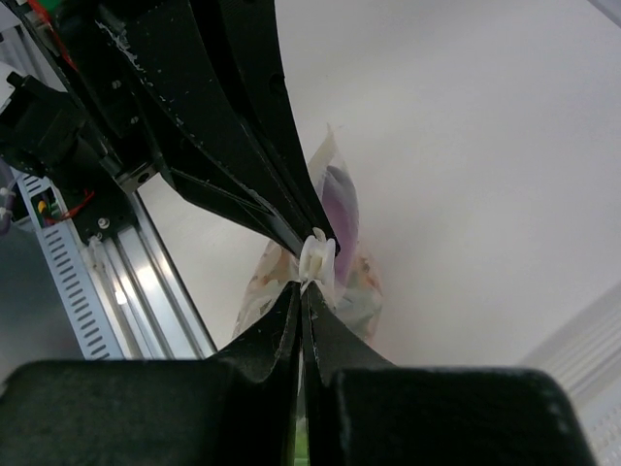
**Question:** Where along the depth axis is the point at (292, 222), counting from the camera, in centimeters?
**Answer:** 15.6 centimeters

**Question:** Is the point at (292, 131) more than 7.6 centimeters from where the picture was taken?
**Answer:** yes

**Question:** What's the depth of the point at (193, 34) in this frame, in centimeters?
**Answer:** 10.4 centimeters

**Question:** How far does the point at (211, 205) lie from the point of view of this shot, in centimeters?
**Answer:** 18.0 centimeters

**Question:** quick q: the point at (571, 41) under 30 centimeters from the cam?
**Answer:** no

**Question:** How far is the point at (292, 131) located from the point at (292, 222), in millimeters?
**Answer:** 36 millimeters

